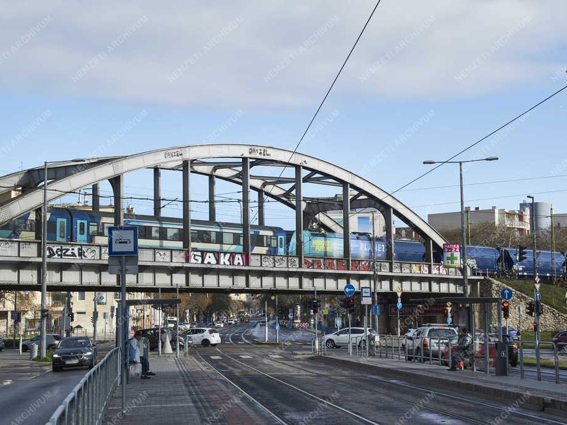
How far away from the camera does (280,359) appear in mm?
37157

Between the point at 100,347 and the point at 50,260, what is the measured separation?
18215 millimetres

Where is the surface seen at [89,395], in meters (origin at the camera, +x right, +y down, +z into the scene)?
(-2.57, 2.43, 9.70)

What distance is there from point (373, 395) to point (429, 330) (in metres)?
13.5

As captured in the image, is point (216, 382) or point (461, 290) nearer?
point (216, 382)

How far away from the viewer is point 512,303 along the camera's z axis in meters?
75.5

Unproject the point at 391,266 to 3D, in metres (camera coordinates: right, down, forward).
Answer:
(9.12, 4.51, 61.53)

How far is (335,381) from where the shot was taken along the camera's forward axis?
22.9 metres

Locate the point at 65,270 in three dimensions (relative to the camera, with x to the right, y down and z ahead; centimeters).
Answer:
(-1301, 349, 4371)

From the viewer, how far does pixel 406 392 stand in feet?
63.5

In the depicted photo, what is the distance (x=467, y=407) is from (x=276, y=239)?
42.6 meters

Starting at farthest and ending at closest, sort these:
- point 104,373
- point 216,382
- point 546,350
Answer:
point 546,350 → point 216,382 → point 104,373

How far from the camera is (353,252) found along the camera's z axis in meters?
63.1

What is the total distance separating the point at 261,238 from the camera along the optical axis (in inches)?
2242

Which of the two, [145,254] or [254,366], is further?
[145,254]

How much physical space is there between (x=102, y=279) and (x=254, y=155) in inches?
697

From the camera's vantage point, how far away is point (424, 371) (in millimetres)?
24623

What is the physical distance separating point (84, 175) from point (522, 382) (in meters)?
34.0

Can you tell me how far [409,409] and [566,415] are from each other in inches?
123

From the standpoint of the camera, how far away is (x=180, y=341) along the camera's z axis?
4975 centimetres

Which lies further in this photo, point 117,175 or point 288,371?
point 117,175

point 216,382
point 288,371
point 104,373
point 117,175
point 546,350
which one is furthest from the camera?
point 117,175

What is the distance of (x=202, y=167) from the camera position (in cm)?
6156
